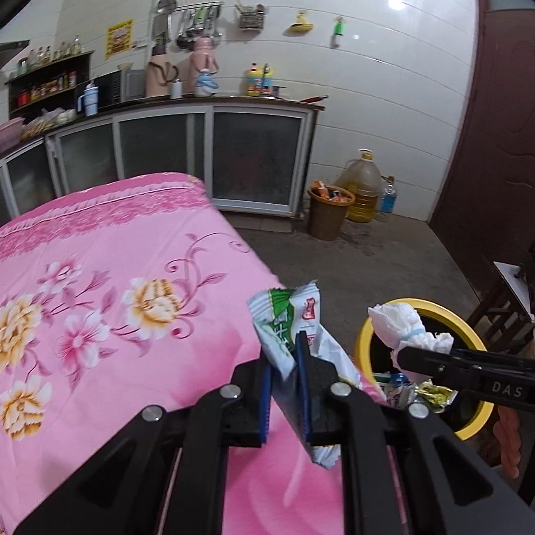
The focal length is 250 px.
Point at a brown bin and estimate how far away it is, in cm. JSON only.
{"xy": [328, 210], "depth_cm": 132.9}
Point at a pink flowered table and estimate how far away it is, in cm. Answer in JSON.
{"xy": [89, 288], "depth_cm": 28.4}
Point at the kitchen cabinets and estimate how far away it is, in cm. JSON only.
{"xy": [241, 161], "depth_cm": 118.6}
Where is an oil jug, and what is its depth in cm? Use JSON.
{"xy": [361, 185], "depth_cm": 156.3}
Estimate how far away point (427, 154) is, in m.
1.542
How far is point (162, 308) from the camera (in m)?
0.287
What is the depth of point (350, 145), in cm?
157.5
